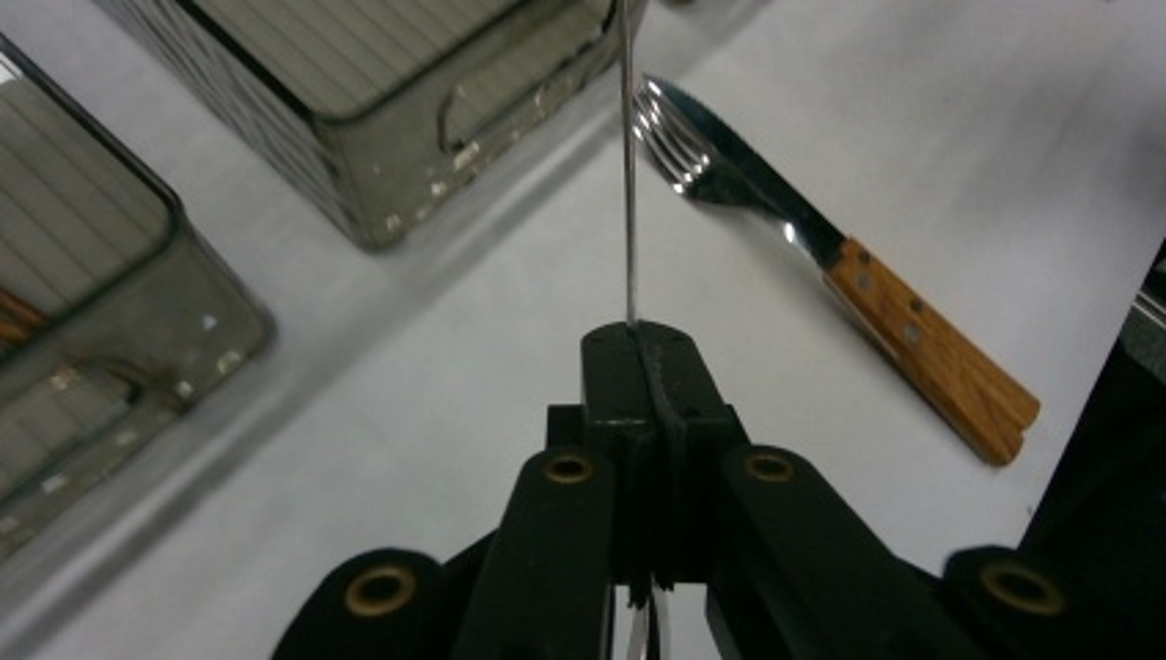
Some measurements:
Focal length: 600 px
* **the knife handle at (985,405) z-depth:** 22.1 centimetres
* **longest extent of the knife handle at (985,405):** 9.6 centimetres
